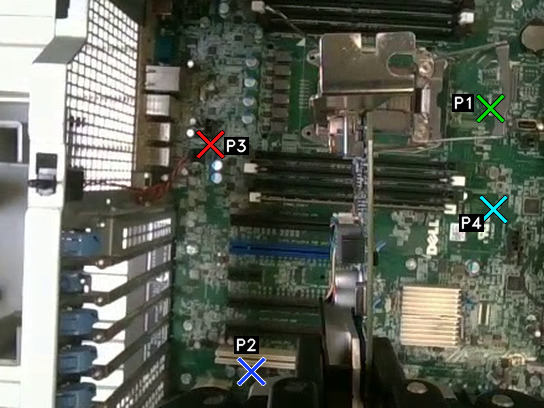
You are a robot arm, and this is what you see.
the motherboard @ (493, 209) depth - 0.343 m.
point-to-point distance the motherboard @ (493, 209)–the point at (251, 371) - 0.216 m.
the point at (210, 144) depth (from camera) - 0.367 m.
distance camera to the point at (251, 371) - 0.368 m.
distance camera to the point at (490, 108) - 0.340 m.
